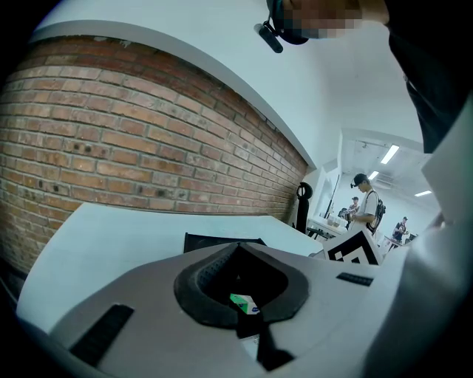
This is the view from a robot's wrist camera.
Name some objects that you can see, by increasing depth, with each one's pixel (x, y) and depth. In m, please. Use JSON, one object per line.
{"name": "black tray", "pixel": [192, 242], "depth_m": 0.250}
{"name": "black cylindrical fan", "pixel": [304, 192], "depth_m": 1.049}

